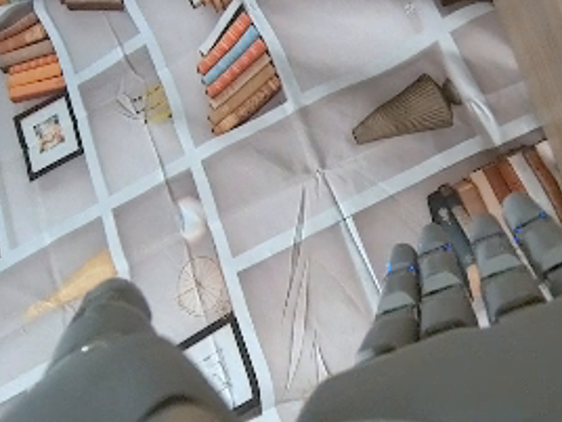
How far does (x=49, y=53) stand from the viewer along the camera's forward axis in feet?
2.609

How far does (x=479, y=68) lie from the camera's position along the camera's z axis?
20.58 inches

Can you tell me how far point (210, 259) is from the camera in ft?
1.985

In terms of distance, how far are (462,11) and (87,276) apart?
0.573 metres

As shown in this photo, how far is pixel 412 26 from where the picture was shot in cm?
56.5

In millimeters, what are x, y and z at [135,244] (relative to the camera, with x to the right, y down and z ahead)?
(-178, 40, 656)

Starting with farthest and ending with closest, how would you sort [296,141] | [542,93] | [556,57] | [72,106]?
[72,106] → [296,141] → [542,93] → [556,57]

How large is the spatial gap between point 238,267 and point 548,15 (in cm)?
41.7

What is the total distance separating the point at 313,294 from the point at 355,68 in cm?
26.6

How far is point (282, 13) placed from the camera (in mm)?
637

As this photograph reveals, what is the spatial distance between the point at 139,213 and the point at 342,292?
29.7 centimetres

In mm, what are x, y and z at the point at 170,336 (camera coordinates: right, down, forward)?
(-125, 140, 606)

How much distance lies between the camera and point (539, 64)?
16.95 inches

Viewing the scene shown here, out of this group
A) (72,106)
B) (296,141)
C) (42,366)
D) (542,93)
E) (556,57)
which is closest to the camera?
(556,57)

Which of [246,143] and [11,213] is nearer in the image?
[246,143]

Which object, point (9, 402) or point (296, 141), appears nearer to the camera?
point (296, 141)

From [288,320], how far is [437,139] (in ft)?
0.847

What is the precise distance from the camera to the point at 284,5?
0.637m

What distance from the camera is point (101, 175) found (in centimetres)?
70.4

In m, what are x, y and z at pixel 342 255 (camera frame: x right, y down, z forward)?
(0.075, 0.047, 0.533)

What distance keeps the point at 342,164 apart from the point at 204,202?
7.30 inches

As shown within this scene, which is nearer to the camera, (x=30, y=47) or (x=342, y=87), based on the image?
(x=342, y=87)

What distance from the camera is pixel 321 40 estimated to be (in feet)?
2.003
